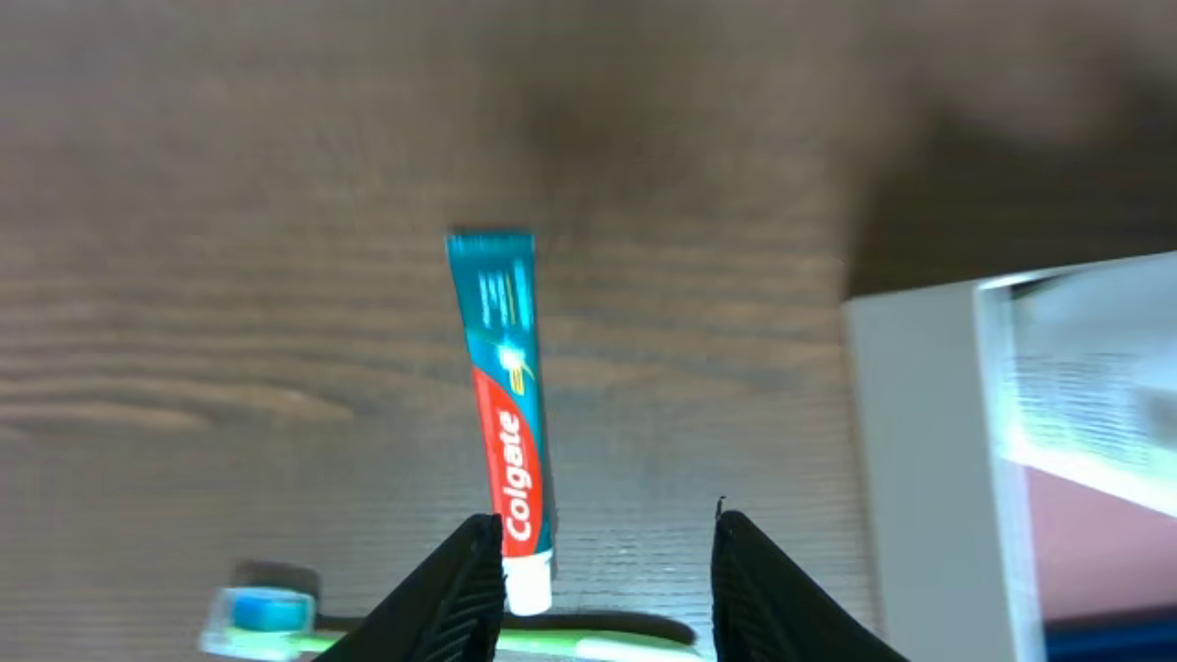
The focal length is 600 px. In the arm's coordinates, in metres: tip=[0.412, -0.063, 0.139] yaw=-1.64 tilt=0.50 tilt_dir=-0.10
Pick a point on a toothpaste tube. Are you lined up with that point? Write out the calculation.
Toothpaste tube: at (491, 258)
Going straight down, the gripper lands at: (584, 432)
Gap right in the picture ≈ -0.037 m
Gap up in the picture ≈ 0.069 m
Picture right, in the arm's axes = (cos(yaw), sin(yaw)) = (cos(-1.64), sin(-1.64)) = (-0.069, -0.998)
Picture up, in the arm's axes = (-sin(yaw), cos(yaw)) = (0.998, -0.069)
Move = gap right × picture right + gap up × picture up = -0.037 × (-0.069, -0.998) + 0.069 × (0.998, -0.069) = (0.071, 0.032) m
Goal = tip + move = (0.412, -0.063) + (0.071, 0.032) = (0.483, -0.031) m
Length of the move = √(0.071² + 0.032²) = 0.078 m
Lined up (within 0.02 m)? 0.078 ≥ 0.02, so no
